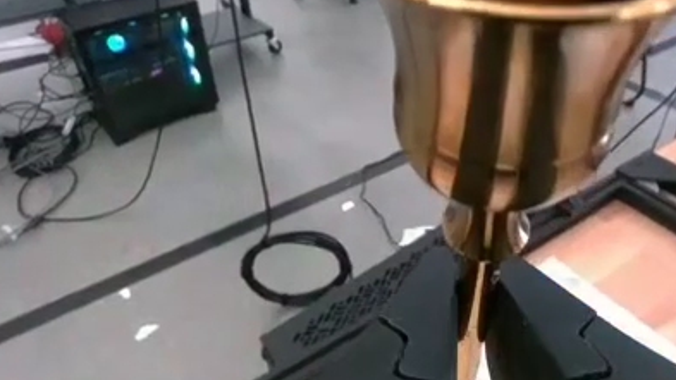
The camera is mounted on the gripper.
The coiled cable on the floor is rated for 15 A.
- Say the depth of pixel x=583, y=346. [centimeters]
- 6.3 cm from the camera.
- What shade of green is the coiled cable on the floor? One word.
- Black
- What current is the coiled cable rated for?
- 15 A
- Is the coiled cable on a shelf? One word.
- No
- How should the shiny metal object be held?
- Firmly by its narrow stem
